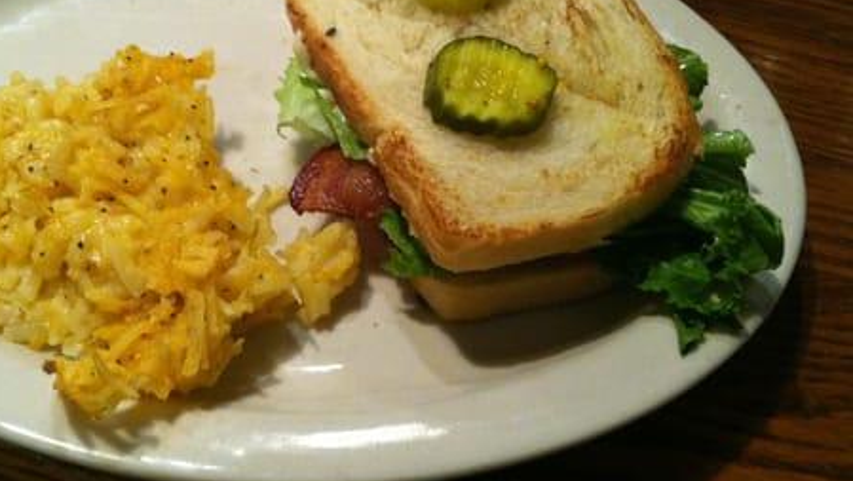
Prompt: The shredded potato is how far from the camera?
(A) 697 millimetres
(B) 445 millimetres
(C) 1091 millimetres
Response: B

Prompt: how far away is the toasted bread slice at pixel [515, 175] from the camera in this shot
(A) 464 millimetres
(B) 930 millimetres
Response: A

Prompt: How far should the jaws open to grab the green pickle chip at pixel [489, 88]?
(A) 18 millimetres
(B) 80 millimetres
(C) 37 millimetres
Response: C

